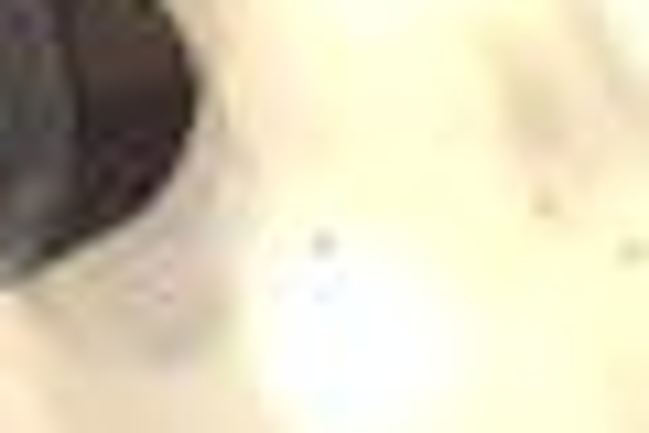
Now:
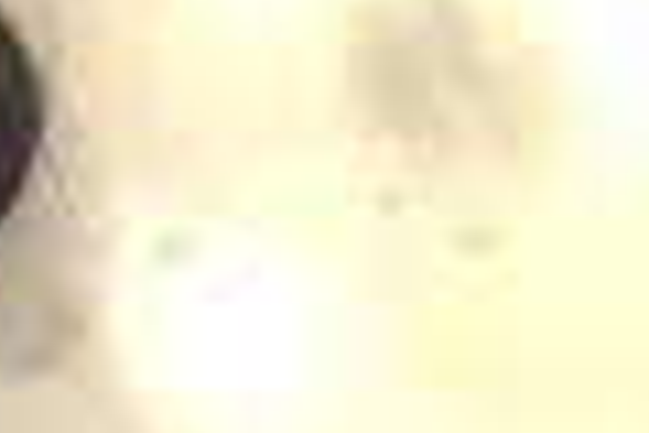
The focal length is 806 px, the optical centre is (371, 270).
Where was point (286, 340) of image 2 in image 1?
[429, 344]
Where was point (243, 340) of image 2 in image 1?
[385, 342]
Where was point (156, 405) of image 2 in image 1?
[291, 402]
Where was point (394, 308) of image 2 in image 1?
[541, 317]
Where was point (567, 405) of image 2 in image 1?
out of view
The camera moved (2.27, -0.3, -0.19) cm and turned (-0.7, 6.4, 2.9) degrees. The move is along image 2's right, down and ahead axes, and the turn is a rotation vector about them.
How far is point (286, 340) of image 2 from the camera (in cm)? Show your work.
Match in image 1: (429, 344)
Lens distortion: small
Corrected for the turn = (429, 344) rotated by (0.7, -6.4, -2.9) degrees = (342, 333)
Shift in x = 342 - 286 = 56 px
Pixels from centre = 342 - 371 = -29 px
Depth = (focal length * move right - pixels from centre * move ahead) / shift = (806 * 2.27 - (-29) * (-0.19)) / 56 = (1829.62 - 5.51) / 56 = 1824.11 / 56 = 32.6 cm
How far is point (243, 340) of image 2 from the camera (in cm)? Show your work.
Match in image 1: (385, 342)
Lens distortion: small
Corrected for the turn = (385, 342) rotated by (0.7, -6.4, -2.9) degrees = (298, 334)
Shift in x = 298 - 243 = 55 px
Pixels from centre = 298 - 371 = -73 px
Depth = (focal length * move right - pixels from centre * move ahead) / shift = (806 * 2.27 - (-73) * (-0.19)) / 55 = (1829.62 - 13.87) / 55 = 1815.75 / 55 = 33.0 cm
